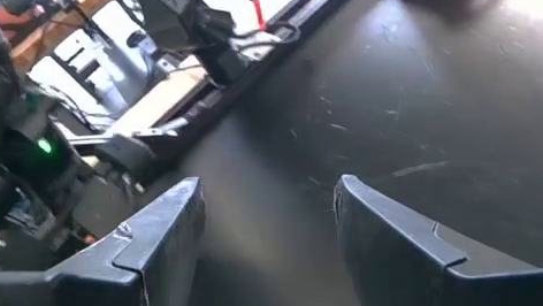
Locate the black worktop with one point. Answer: (426, 89)
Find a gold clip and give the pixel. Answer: Can't see any gold clip.
